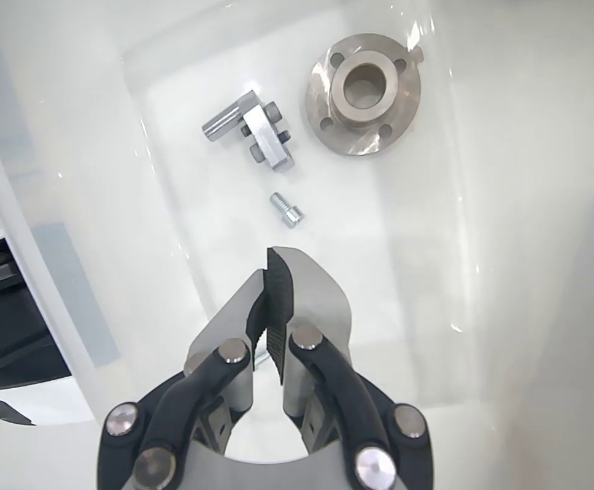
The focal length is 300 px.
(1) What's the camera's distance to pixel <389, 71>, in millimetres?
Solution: 143 millimetres
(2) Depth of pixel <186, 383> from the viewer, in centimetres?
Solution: 7.2 centimetres
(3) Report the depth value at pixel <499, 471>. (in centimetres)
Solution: 21.1 centimetres
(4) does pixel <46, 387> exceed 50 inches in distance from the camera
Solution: no
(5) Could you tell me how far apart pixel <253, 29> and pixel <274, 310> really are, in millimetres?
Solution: 155 millimetres
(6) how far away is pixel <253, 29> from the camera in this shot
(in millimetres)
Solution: 161 millimetres
